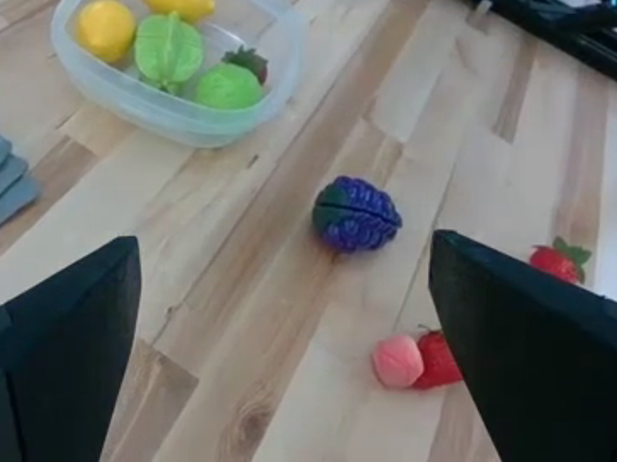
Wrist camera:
For alignment with the tupperware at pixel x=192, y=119, the direction of travel is left.
Depth-wise, along the approach, the tupperware lies in front of the fingers by 24.9 cm.
